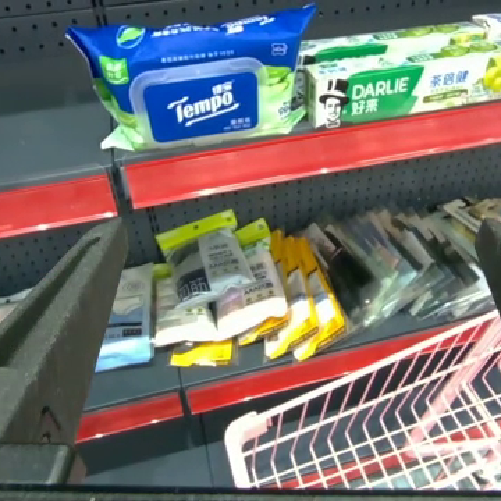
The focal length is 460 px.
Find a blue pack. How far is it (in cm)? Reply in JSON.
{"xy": [192, 82], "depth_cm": 37.2}
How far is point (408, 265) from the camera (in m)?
0.800
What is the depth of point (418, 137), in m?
0.466
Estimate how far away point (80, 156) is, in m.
0.427
